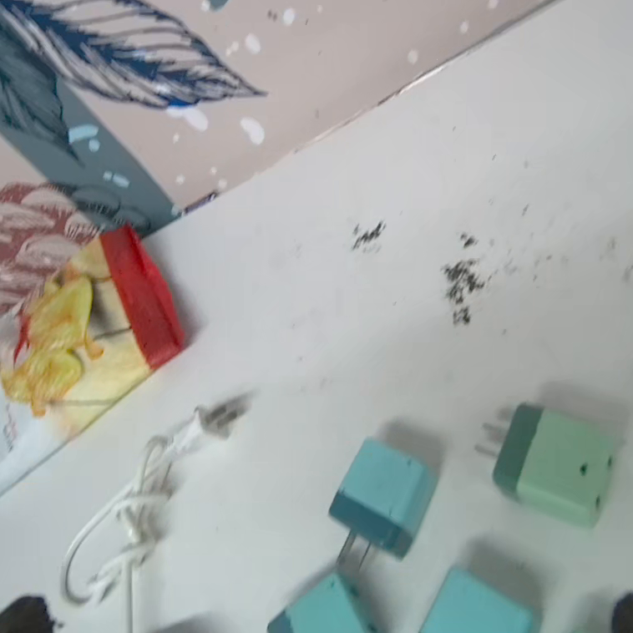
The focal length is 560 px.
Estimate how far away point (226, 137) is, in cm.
55.2
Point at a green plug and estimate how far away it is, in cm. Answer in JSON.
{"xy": [558, 453], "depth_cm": 25.9}
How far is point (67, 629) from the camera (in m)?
0.368
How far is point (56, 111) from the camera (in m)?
0.513
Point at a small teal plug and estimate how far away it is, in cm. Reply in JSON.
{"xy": [385, 494], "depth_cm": 28.7}
